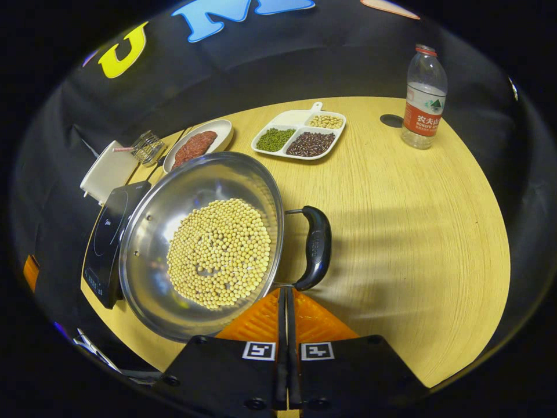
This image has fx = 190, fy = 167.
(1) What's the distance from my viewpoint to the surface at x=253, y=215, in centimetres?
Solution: Close to 24.0 centimetres.
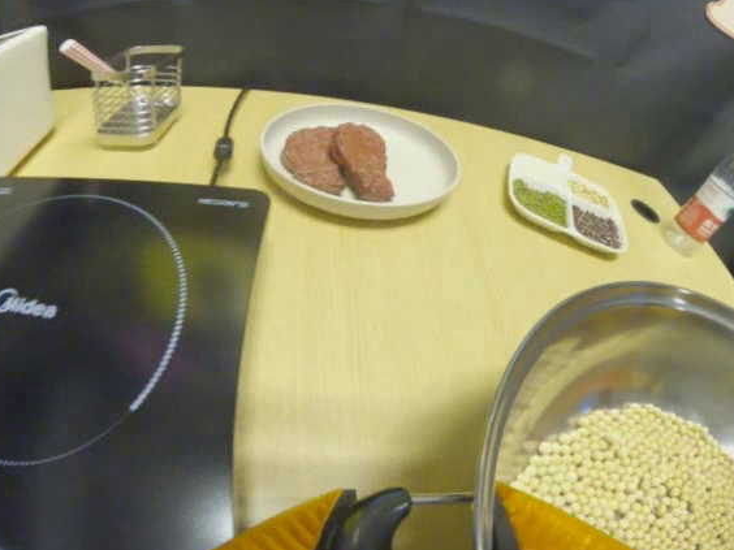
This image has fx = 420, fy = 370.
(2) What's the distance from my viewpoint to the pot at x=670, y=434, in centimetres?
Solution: Close to 19.8 centimetres.
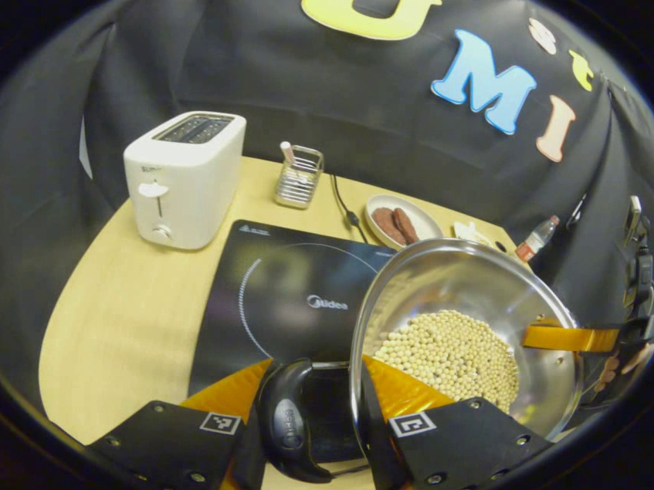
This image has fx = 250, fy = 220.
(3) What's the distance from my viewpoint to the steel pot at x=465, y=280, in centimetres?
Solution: Close to 23.9 centimetres.
